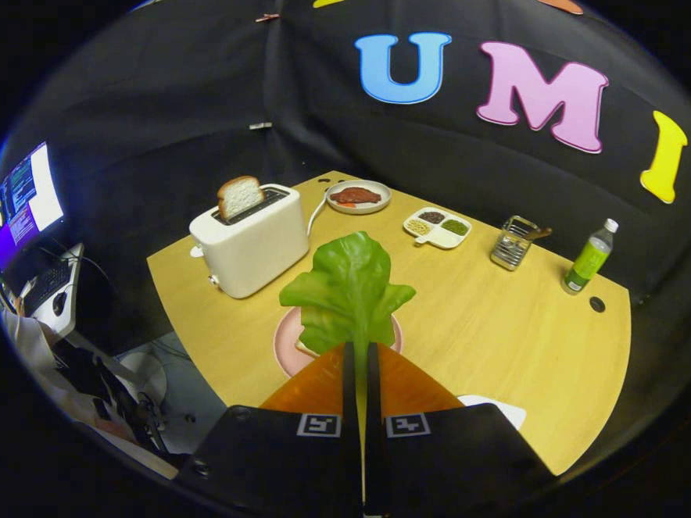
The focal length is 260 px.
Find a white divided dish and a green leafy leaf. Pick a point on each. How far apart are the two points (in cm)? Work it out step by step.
White divided dish: pixel (437, 227), depth ≈ 63.0 cm
Green leafy leaf: pixel (351, 287), depth ≈ 16.5 cm
Gap across the image ≈ 21.1 cm
Depth gap = 63.0 − 16.5 = 46.5 cm
Straight-line distance = √(gap across the image² + depth gap²) = √(21.1² + 46.5²) = 51.1 cm
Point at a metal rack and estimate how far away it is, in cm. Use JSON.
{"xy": [514, 243], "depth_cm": 51.0}
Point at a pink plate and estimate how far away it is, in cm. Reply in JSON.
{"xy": [284, 338], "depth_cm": 34.8}
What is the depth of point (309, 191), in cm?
85.4
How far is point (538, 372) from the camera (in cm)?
30.0
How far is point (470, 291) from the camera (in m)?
0.47
